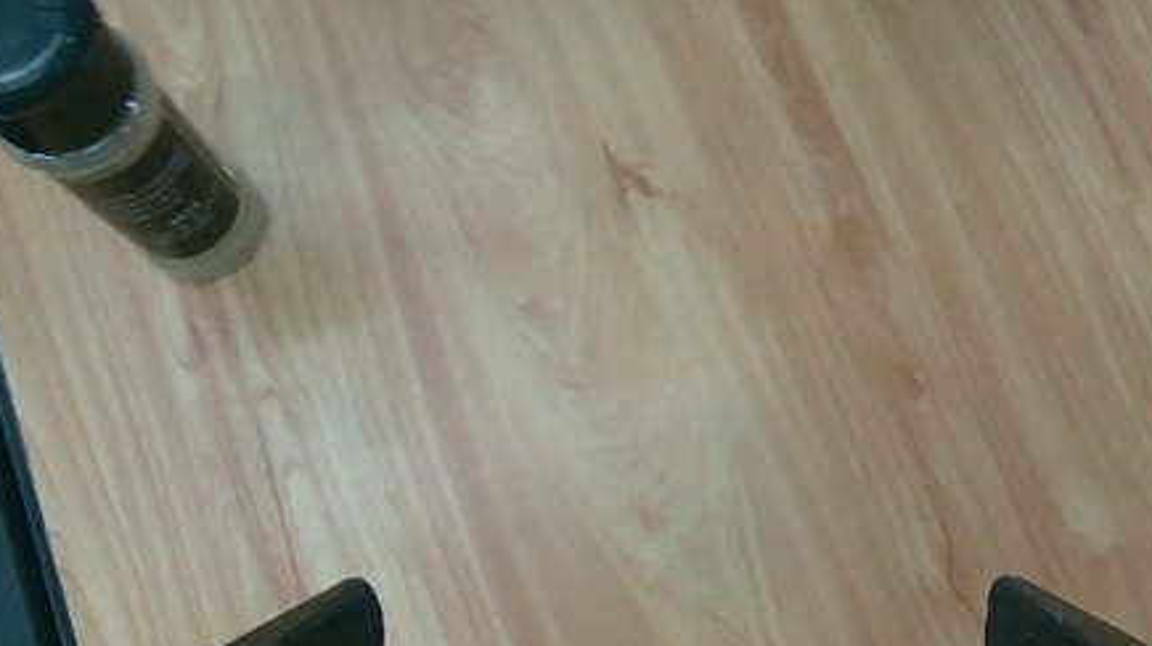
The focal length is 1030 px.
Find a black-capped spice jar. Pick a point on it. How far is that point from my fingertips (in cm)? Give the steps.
Where the fingertips would meet: at (682, 620), depth ≈ 14.9 cm
Black-capped spice jar: at (9, 46), depth ≈ 22.0 cm
Forward = object depth − fingertip depth = 22.0 − 14.9 = 7.1 cm
Right of the fingertips ≈ -14.7 cm
Down from the fingertips ≈ -11.4 cm
Distance = √(forward² + right² + down²) = √(7.1² + (-14.7)² + (-11.4)²) = 19.9 cm
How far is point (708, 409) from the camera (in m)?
0.313
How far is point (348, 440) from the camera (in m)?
0.311
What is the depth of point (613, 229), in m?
0.324
